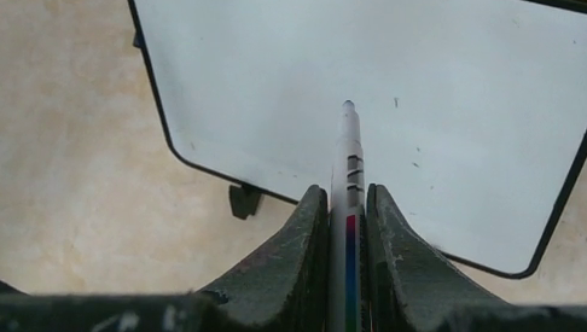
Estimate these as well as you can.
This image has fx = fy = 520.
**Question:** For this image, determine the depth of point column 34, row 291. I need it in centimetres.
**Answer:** 49.2 centimetres.

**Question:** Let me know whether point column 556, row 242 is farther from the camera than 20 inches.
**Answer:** no

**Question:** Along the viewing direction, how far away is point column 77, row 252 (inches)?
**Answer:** I'd say 19.2 inches.

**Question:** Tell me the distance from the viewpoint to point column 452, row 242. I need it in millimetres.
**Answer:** The depth is 357 millimetres.

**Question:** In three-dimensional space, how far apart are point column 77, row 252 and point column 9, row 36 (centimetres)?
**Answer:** Just about 24.5 centimetres.

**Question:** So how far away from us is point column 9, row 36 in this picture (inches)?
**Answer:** About 22.3 inches from the camera.

